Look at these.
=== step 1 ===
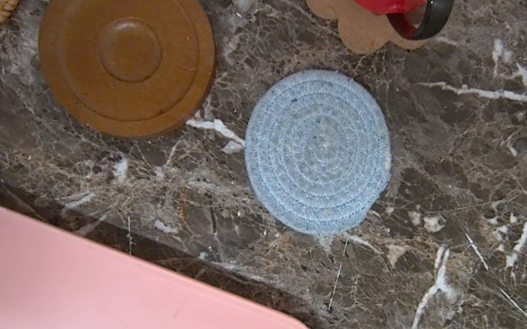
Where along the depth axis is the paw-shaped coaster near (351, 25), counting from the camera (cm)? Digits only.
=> 27.4
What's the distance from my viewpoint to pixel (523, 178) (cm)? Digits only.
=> 26.6
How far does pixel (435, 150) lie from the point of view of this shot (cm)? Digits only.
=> 27.0
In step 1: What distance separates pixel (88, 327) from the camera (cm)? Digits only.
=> 25.6
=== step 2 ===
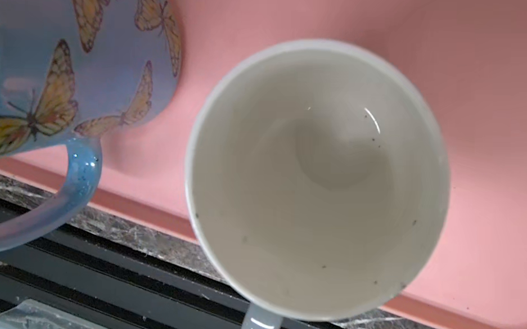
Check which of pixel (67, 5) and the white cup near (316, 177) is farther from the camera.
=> white cup near (316, 177)
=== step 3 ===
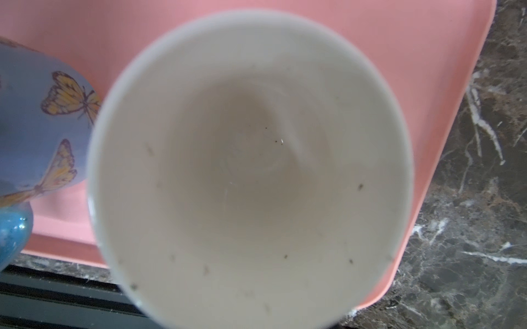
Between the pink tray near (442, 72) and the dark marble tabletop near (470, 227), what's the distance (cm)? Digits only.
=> 14.3
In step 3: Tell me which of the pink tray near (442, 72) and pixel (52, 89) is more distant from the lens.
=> pink tray near (442, 72)
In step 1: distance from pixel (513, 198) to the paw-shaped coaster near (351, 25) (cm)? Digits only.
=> 17.2
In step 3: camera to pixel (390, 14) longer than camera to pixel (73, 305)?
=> no
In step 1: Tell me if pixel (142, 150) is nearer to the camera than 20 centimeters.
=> no
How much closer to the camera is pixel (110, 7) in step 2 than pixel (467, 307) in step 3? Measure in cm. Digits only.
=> 3.2
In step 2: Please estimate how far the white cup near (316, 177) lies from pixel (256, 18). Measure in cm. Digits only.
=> 8.5
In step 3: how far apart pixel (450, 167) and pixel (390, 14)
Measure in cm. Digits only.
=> 13.3
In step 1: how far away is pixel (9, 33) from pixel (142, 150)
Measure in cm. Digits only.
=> 11.1
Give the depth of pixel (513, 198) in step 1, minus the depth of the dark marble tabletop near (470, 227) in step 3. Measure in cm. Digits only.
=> 8.6
